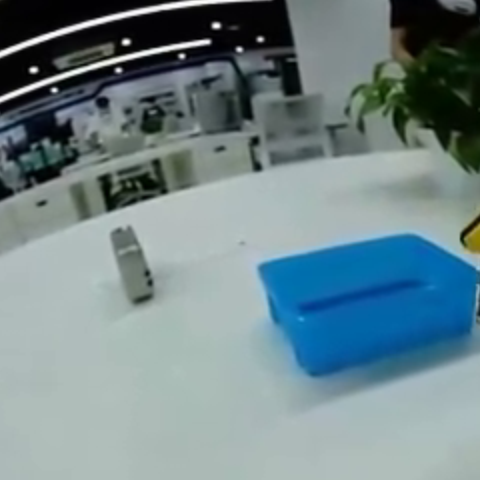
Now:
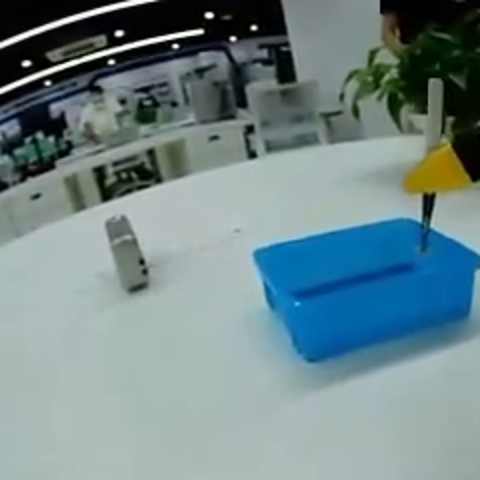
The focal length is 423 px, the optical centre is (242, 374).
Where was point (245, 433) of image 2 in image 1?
[247, 445]
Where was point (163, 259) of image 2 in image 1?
[167, 270]
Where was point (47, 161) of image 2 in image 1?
[53, 168]
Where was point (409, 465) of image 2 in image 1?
[410, 479]
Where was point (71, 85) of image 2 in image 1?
[77, 92]
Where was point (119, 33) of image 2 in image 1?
[126, 41]
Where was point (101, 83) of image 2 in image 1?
[107, 91]
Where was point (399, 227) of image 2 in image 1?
[404, 242]
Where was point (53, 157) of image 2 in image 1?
[59, 164]
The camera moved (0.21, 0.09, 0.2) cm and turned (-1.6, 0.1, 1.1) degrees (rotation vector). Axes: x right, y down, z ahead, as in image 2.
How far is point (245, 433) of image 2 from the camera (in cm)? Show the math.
In image 1: (247, 445)
Lens distortion: small
Corrected for the turn = (247, 445) rotated by (1.6, -0.1, -1.1) degrees = (247, 433)
Shift in x = 247 - 245 = 2 px, too small to triangulate
Depth by eye: about 27.0 cm
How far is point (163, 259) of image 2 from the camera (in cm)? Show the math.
In image 1: (167, 270)
Lens distortion: too large to triangulate
Depth by eye: about 54.5 cm
